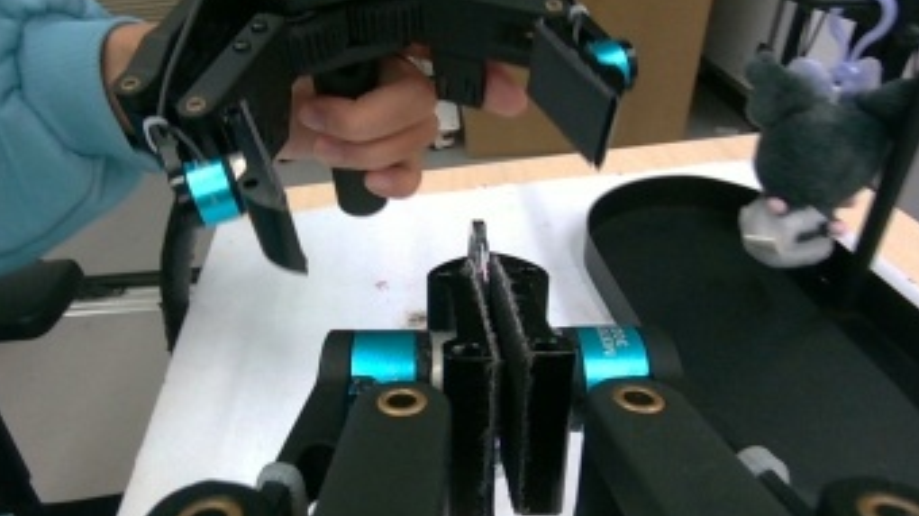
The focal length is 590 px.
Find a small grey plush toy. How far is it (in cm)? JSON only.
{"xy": [828, 125], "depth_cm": 31.2}
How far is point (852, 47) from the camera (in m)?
0.308
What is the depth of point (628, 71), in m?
0.158
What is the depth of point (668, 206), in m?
0.484
